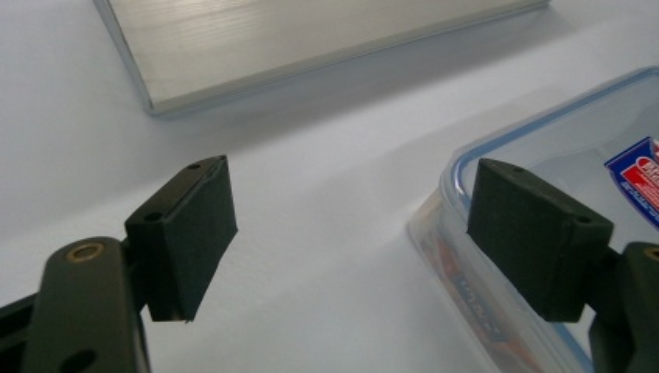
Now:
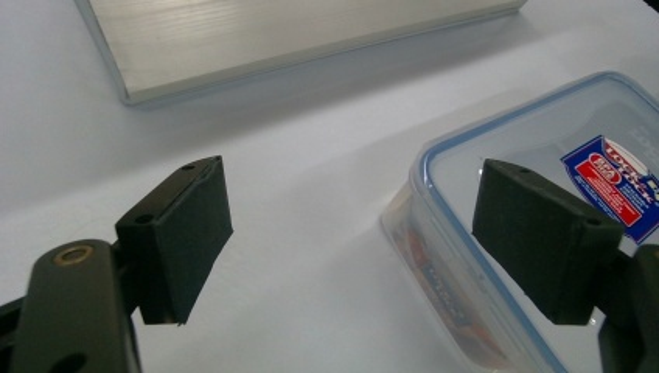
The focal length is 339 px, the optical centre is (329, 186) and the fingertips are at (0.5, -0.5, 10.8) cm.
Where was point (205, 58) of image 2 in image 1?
[227, 65]
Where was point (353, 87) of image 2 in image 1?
[377, 90]
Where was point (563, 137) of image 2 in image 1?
[606, 140]
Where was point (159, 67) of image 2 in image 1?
[182, 76]
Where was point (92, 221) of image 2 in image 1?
[118, 231]
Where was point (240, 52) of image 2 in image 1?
[260, 58]
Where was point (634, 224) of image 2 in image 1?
out of view
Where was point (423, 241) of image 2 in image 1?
[455, 252]
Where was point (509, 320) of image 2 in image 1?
[552, 340]
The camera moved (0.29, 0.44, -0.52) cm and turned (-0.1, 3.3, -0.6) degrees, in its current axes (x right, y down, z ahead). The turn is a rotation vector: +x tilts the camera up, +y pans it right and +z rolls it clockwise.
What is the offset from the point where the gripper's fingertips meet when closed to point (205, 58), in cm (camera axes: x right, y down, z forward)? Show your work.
Same point in image 1: (227, 65)
Lens distortion: small
Corrected for the turn = (227, 65) rotated by (0.1, -3.3, 0.6) degrees = (207, 61)
Shift in y = 61 - 58 = 3 px, too small to triangulate
Estimated depth ≈ 22.7 cm
Right of the camera ≈ -8.4 cm
Down from the camera ≈ -8.7 cm
From the fingertips = (right, down, depth) - fingertips = (-8.4, -8.7, 22.7) - (0.5, -0.5, 10.8) = (-8.9, -8.2, 11.9) cm
Between the fingers? no
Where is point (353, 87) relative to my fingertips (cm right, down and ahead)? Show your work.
Same point in image 1: (377, 90)
Lens distortion: small
Corrected for the turn = (377, 90) rotated by (0.1, -3.3, 0.6) degrees = (358, 90)
Shift in x = 358 - 353 = 5 px, too small to triangulate
Estimated depth ≈ 26.3 cm
Right of the camera = (x - centre x) × depth / focal length = (353 - 329) × 26.3 / 339 = 1.9 cm
Down from the camera = (y - centre y) × depth / focal length = (87 - 186) × 26.3 / 339 = -7.7 cm
From the fingertips = (right, down, depth) - fingertips = (1.9, -7.7, 26.3) - (0.5, -0.5, 10.8) = (1.4, -7.2, 15.5) cm
Between the fingers? no
